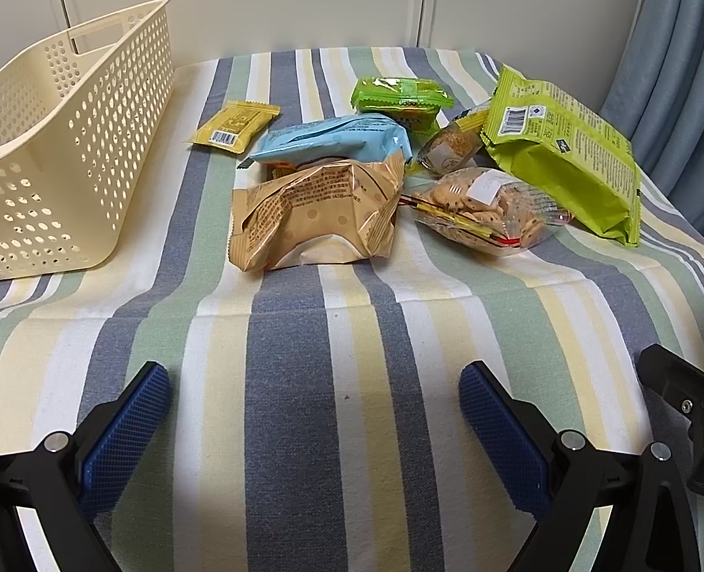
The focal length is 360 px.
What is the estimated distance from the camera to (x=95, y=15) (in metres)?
0.248

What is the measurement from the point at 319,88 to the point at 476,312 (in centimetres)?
28.6

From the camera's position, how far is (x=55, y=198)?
5.04 inches

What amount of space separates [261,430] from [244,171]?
19.0 centimetres

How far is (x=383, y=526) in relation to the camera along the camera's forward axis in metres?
0.092

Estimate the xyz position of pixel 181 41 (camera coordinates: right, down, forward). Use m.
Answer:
(-0.194, -0.289, 0.318)

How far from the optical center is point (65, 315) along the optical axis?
5.00 inches

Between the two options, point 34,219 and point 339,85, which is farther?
point 339,85

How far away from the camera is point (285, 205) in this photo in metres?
0.171

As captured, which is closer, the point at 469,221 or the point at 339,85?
the point at 469,221

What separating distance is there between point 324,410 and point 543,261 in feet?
0.515

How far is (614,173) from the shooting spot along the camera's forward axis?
0.192 metres

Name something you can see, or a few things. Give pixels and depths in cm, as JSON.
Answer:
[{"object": "basket", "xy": [41, 163], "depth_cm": 10.8}]

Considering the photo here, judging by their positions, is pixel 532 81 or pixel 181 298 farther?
pixel 532 81

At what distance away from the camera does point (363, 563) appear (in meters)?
0.084

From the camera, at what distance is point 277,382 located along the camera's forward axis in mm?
116

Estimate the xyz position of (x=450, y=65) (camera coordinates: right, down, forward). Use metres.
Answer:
(0.133, -0.275, 0.386)

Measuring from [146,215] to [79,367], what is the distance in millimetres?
133
